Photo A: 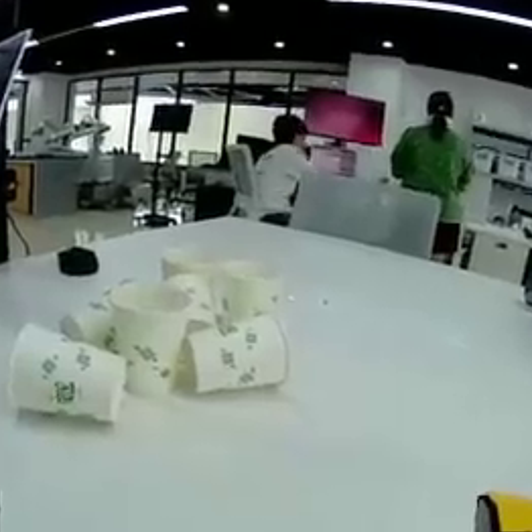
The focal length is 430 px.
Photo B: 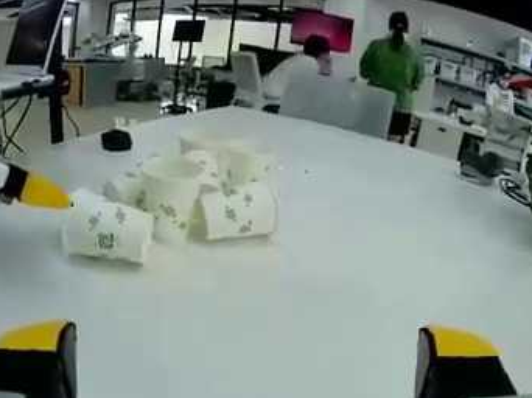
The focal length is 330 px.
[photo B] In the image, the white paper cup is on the left.
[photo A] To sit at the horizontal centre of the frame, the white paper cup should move right.
